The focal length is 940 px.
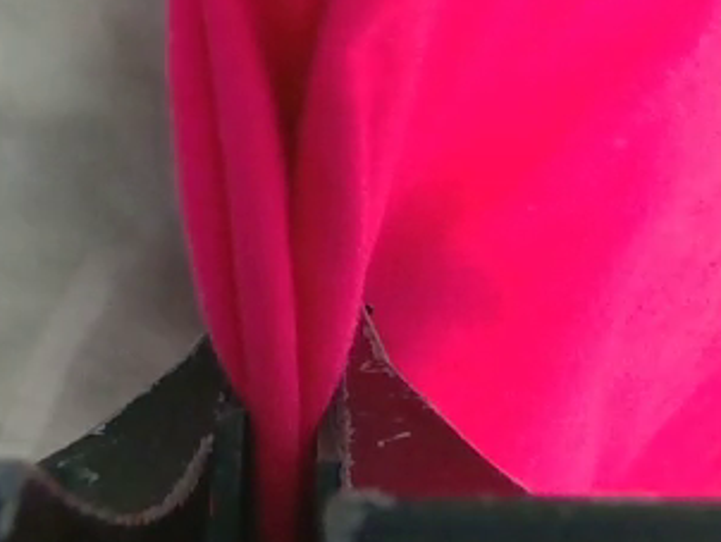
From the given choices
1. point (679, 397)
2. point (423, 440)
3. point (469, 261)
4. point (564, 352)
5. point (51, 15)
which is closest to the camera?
point (423, 440)

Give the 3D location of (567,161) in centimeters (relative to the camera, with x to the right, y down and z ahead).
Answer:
(3.9, -2.1, 17.8)

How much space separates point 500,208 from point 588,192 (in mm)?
21

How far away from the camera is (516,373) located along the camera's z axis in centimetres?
19.6

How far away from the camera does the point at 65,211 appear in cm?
14.9

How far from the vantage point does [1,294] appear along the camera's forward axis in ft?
0.50

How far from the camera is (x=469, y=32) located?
15.5 cm

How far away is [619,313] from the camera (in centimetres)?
20.5

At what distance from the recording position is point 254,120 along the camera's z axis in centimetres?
10.0

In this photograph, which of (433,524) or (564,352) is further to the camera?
(564,352)

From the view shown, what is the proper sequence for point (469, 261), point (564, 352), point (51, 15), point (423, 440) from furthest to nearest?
point (564, 352), point (469, 261), point (51, 15), point (423, 440)

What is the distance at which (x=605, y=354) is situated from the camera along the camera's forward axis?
20.8 centimetres

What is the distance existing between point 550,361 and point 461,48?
74 mm

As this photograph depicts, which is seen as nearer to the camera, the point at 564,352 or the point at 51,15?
the point at 51,15

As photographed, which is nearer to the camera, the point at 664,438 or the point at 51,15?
the point at 51,15

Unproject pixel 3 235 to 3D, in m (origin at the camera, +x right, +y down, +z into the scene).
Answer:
(-0.056, -0.006, 0.146)

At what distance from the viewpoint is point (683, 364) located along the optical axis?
0.23 m

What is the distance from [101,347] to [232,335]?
0.07 metres

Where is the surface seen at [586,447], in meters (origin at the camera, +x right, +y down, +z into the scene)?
(0.052, 0.040, 0.220)

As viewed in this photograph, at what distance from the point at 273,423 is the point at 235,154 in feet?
0.09

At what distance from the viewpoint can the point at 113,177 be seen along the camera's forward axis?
15.0 centimetres
